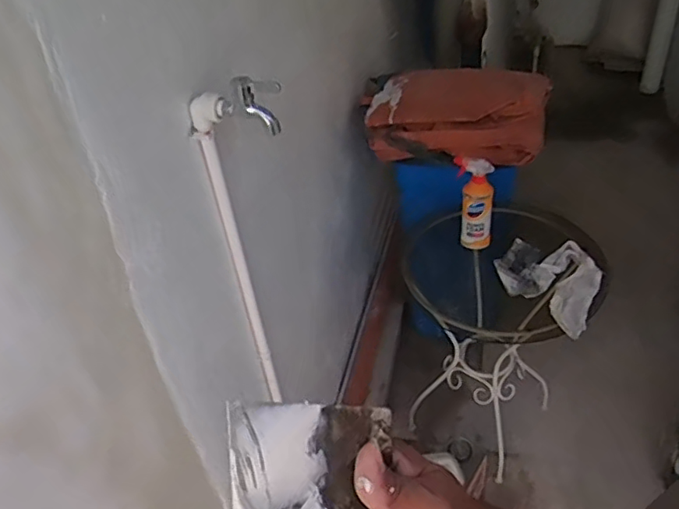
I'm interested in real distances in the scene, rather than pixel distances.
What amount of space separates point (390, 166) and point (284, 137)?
338 millimetres

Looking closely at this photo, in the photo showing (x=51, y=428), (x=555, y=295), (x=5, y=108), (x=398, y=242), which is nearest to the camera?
(x=5, y=108)

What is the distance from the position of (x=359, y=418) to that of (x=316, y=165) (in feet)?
3.941

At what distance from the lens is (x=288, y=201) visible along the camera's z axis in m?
1.528

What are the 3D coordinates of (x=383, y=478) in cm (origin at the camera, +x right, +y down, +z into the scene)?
(2.4, 12.3, 32.7)

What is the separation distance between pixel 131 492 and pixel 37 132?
0.496 meters

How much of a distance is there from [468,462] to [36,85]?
4.372 ft

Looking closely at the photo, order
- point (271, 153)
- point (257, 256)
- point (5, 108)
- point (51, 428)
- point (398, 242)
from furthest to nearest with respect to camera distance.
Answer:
point (398, 242)
point (257, 256)
point (271, 153)
point (51, 428)
point (5, 108)

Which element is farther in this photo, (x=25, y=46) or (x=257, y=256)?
(x=257, y=256)

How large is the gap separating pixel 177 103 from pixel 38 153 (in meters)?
0.260

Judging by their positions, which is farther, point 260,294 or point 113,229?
point 260,294

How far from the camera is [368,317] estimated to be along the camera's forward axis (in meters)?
1.875

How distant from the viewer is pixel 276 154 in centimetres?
143.4

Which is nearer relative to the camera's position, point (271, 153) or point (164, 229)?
point (164, 229)

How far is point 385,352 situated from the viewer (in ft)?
6.149

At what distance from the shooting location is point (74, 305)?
647 millimetres

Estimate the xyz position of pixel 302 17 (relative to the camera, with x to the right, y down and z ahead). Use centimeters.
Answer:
(-7.9, -51.2, 126.7)

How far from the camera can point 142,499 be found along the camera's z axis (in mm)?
832

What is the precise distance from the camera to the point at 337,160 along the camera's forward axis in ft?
5.131

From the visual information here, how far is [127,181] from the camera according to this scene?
2.323ft

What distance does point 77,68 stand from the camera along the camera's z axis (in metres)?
0.606

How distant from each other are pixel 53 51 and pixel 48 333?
0.282 m

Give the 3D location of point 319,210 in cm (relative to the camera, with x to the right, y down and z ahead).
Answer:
(-5.4, -12.0, 158.9)
